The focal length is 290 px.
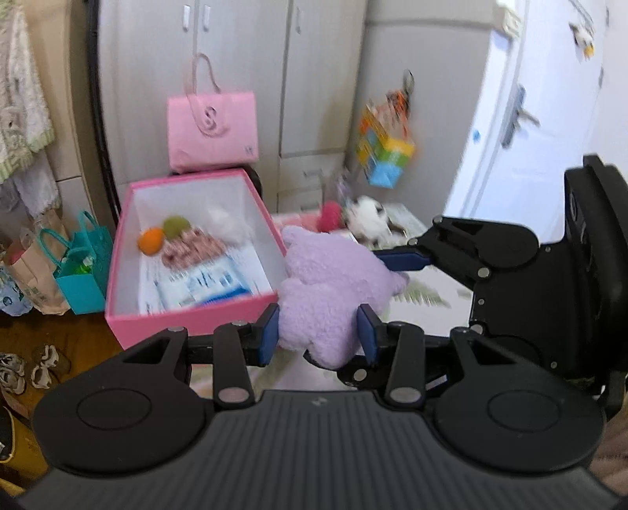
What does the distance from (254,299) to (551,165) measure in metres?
1.341

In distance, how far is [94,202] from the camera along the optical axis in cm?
102.1

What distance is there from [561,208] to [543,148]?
22.82 inches

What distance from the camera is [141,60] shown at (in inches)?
28.14

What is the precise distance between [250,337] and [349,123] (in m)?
1.331

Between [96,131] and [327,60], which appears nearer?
[96,131]

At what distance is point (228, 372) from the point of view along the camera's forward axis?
0.070 m

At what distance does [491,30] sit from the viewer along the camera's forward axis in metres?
0.533

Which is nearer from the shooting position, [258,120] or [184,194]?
[184,194]

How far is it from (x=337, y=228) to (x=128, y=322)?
392 millimetres

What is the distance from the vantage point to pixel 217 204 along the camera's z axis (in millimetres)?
494

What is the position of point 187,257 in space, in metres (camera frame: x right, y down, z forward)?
(-0.193, 0.024, 0.408)

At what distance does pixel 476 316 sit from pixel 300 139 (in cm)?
120.0

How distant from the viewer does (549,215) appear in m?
1.172

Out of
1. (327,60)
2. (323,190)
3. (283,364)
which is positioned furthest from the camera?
(323,190)

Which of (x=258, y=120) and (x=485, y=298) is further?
(x=258, y=120)

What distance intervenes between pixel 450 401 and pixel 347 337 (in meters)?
0.093

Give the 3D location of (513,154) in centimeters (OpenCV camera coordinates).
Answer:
(68.8, -30.5, 82.8)

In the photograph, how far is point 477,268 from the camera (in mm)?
157

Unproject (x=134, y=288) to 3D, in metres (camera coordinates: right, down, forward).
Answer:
(-0.251, 0.065, 0.344)

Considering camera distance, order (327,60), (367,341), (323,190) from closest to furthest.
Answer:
(367,341) → (327,60) → (323,190)

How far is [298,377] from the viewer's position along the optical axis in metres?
0.316

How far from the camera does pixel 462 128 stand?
2.458ft
